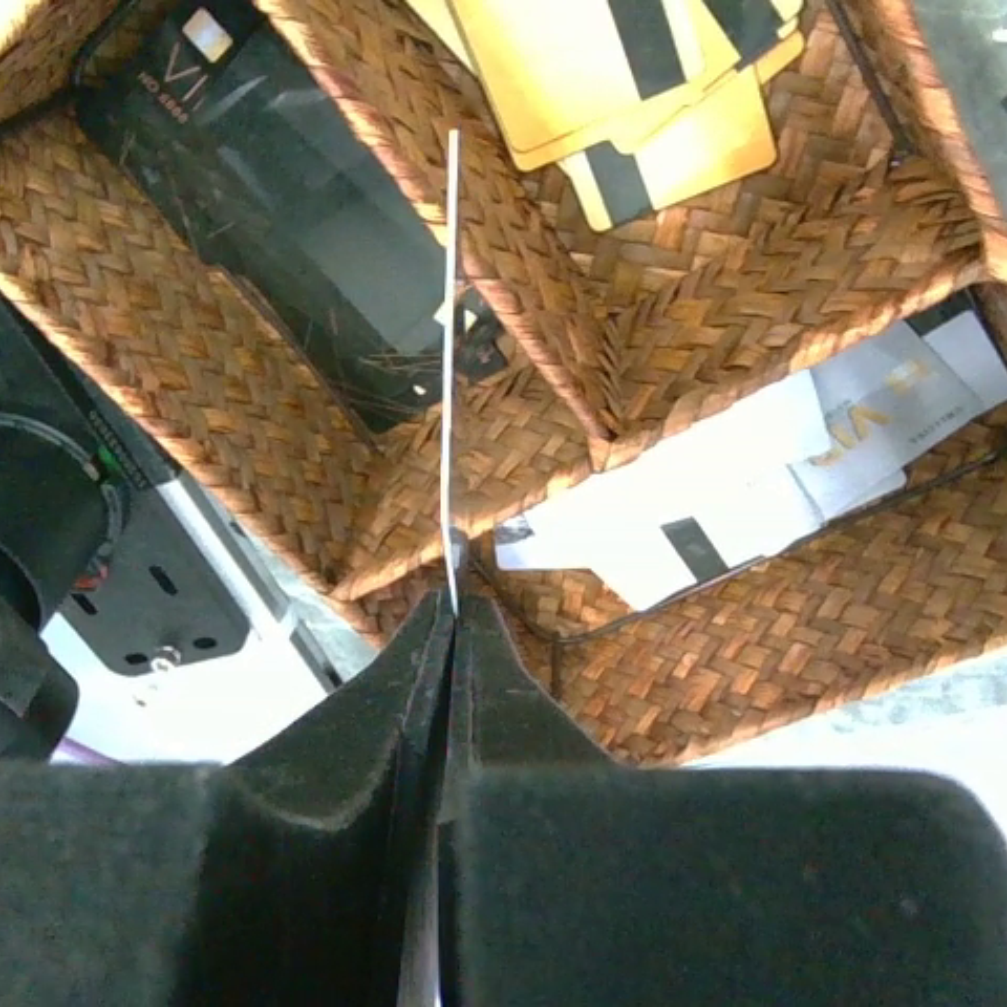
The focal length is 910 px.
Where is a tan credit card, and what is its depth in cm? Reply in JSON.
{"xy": [712, 145], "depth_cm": 24.7}
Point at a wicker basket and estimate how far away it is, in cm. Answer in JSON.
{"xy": [661, 313], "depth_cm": 26.6}
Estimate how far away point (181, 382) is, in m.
0.25
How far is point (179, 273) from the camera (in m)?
0.27
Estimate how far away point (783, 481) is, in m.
0.30
